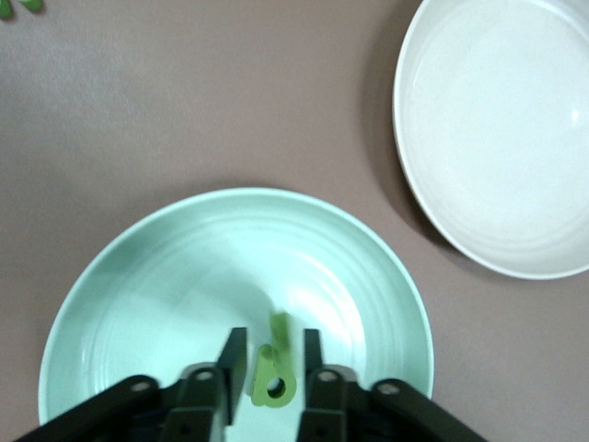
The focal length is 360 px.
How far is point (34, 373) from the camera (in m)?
0.187
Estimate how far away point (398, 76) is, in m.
0.190
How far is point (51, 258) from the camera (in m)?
0.187
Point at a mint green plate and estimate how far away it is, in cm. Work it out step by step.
Pixel: (219, 260)
Endpoints: (60, 311), (414, 286)
Size in the image = sqrt((414 - 60)^2 + (311 - 286)^2) = 355 px
True size ≈ 17.6 cm
Distance = focal length * true size / size in the image = 360 * 17.6 / 355 = 17.8 cm
